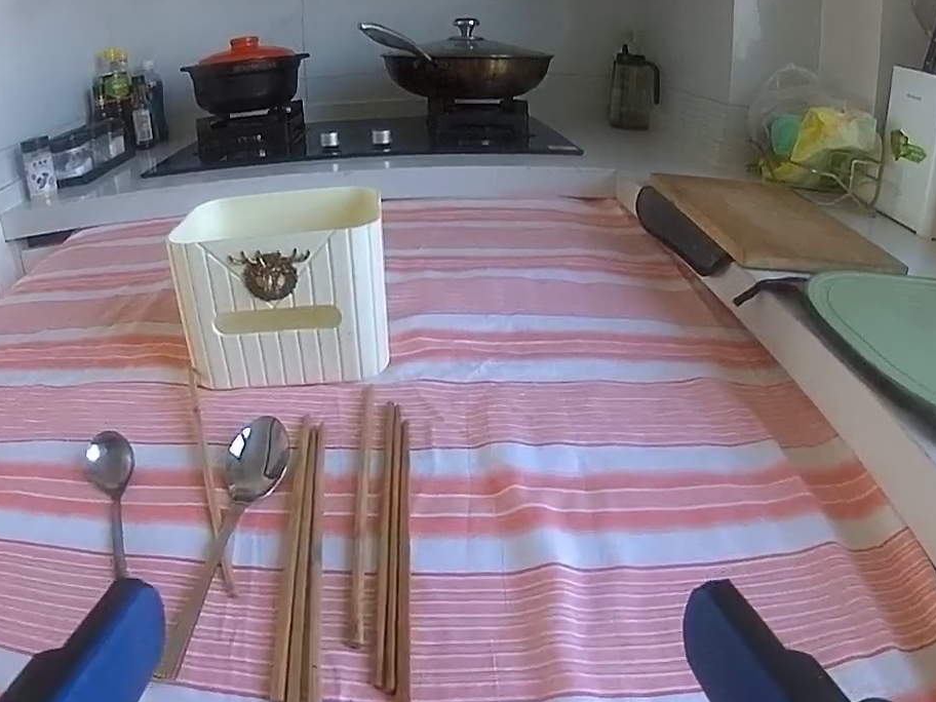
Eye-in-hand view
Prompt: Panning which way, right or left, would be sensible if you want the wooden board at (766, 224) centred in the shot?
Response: right

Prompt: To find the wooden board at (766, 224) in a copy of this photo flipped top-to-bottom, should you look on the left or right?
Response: right

